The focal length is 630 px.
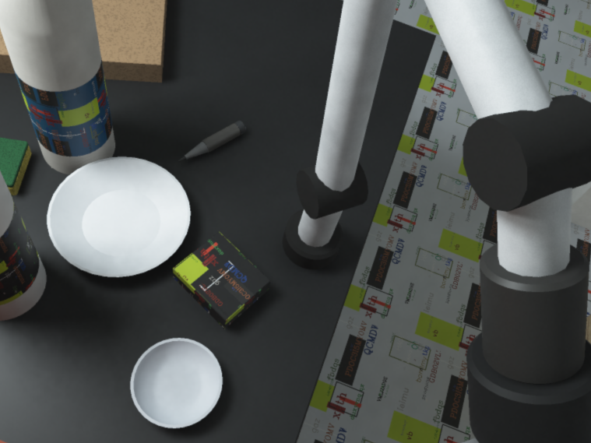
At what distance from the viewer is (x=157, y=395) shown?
657 millimetres

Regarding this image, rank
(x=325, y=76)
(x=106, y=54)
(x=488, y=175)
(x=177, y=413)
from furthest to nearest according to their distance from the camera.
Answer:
(x=325, y=76)
(x=106, y=54)
(x=177, y=413)
(x=488, y=175)

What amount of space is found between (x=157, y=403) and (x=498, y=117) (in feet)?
1.55

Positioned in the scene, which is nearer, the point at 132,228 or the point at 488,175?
the point at 488,175

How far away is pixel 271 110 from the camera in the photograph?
869 millimetres

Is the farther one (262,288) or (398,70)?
(398,70)

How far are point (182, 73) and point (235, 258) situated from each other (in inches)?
12.08

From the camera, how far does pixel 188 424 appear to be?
24.84 inches

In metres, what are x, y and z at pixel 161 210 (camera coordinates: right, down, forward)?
(-0.162, -0.013, 0.761)

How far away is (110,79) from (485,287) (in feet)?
2.09

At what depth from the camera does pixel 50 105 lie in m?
0.66

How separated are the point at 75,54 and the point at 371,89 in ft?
0.96

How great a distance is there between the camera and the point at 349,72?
0.52 meters

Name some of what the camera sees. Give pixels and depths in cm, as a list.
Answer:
- bowl (176, 382): 66.6 cm
- box (221, 279): 70.5 cm
- plate (118, 216): 75.0 cm
- marker (216, 140): 81.0 cm

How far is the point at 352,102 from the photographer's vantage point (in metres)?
0.54

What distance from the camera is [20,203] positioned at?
2.439 feet

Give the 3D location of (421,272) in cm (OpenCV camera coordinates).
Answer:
(29.7, 12.1, 148.0)

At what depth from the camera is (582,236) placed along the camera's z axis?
160.3 centimetres
